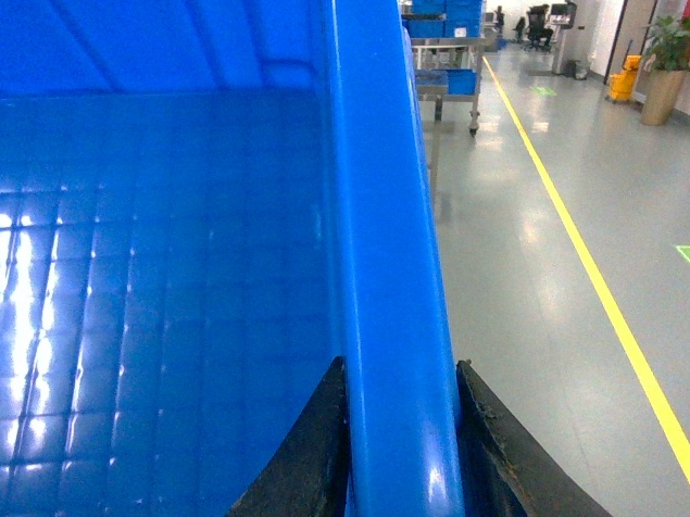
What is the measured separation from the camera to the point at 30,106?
0.903 ft

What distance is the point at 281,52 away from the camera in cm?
25.0

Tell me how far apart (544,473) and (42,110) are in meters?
0.326

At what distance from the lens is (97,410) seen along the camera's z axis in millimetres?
213

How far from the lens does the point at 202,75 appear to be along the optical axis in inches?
10.45

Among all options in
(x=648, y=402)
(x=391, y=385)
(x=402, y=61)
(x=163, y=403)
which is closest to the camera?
(x=391, y=385)

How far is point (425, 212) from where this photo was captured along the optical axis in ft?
0.266

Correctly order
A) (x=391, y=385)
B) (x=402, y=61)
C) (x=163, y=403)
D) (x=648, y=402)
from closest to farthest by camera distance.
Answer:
(x=391, y=385)
(x=402, y=61)
(x=163, y=403)
(x=648, y=402)

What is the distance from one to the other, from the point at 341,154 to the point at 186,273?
0.170 metres

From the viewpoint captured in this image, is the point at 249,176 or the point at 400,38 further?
the point at 249,176

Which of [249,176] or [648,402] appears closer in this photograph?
[249,176]

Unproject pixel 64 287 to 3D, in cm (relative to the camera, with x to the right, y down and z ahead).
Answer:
(-15.1, 1.6, 23.7)

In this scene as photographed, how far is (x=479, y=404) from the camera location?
7.6 cm

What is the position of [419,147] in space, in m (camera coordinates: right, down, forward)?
(0.015, -0.022, 0.086)

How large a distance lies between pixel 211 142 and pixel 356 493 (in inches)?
9.34

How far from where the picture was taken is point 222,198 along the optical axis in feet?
0.821

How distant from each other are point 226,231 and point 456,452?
193 millimetres

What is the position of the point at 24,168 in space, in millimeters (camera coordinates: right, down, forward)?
(-190, -53, 262)

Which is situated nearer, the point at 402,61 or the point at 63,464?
the point at 402,61

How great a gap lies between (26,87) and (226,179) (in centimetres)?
13.9

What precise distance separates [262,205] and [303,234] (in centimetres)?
2.9

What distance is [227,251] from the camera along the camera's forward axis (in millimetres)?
231

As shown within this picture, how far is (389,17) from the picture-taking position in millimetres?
97
